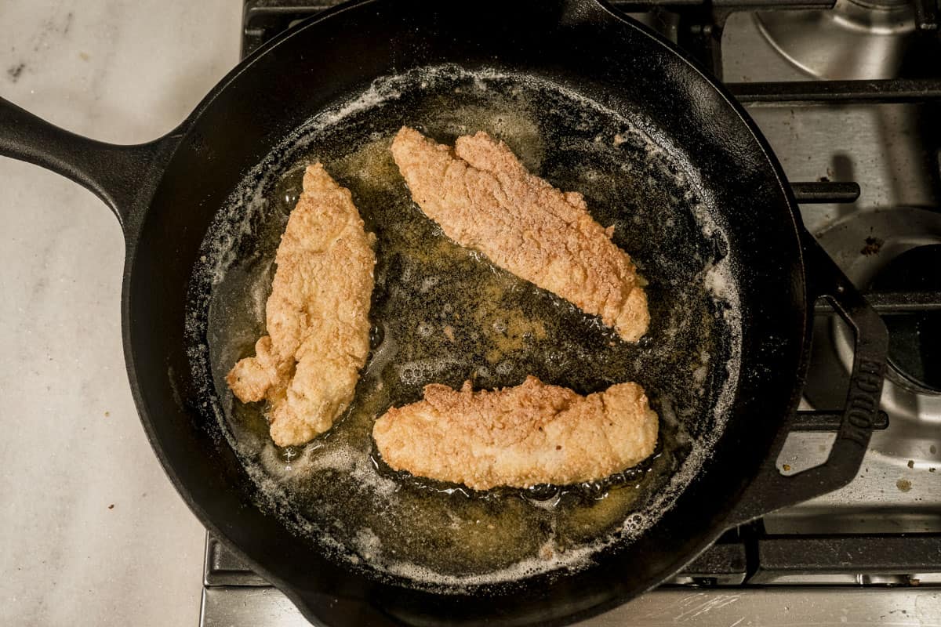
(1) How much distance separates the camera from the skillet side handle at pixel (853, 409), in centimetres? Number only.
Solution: 44.4
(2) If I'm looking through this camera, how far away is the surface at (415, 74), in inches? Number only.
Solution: 22.3
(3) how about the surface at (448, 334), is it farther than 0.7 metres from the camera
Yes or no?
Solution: no
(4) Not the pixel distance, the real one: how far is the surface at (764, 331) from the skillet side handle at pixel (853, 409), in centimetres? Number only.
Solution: 8.5
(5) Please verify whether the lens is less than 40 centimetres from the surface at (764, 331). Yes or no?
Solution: no
